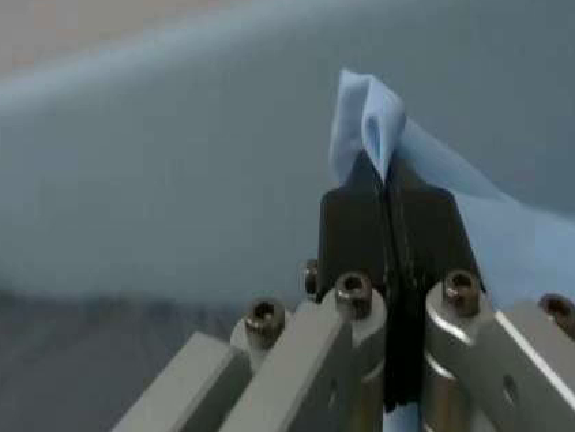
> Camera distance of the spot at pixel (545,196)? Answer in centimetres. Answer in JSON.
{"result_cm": 52.8}
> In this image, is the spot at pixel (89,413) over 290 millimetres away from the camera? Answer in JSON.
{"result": true}
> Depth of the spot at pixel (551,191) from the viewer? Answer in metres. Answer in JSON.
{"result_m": 0.523}
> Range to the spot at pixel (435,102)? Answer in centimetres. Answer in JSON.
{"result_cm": 53.0}
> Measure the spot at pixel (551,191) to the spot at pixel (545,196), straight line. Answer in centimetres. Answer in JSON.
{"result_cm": 0.8}
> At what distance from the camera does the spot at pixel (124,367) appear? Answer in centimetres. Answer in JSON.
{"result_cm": 67.6}
